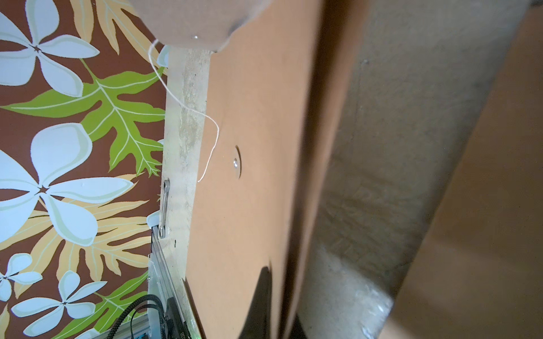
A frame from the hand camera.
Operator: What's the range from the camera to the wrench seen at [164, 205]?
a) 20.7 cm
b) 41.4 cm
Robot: b)
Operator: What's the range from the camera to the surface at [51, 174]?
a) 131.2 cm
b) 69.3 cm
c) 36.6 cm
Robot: c)
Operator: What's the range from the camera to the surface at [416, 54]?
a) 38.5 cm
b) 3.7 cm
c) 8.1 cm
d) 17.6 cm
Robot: c)
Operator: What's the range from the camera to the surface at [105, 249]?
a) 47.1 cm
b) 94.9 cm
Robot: a)
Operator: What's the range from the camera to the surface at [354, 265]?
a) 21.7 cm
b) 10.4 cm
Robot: b)
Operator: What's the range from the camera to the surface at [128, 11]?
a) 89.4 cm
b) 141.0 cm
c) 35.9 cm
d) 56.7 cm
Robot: c)
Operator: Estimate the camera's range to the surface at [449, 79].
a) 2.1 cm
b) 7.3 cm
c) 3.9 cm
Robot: b)
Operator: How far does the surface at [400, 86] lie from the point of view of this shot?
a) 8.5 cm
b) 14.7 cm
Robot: a)
